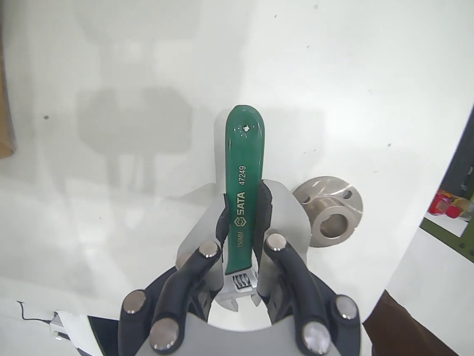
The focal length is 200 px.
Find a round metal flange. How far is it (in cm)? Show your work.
Location: (331, 203)
Edge pixels: (320, 176), (342, 241)
Size in pixels = sqrt((342 - 320)**2 + (241 - 176)**2) = 69 px
Real size ~ 4.8 cm
Depth = focal length * real size / size in pixels = 200 * 4.8 / 69 = 13.9 cm
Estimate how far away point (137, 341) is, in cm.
6.1
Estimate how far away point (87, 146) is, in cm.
13.6
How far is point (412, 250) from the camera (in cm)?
92.9
